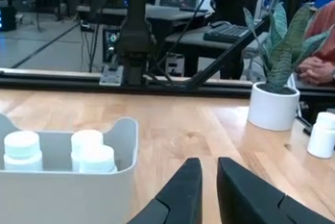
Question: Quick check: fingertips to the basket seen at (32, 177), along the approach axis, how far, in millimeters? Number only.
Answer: 145

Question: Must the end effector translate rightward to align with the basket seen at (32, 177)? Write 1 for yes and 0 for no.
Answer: 0

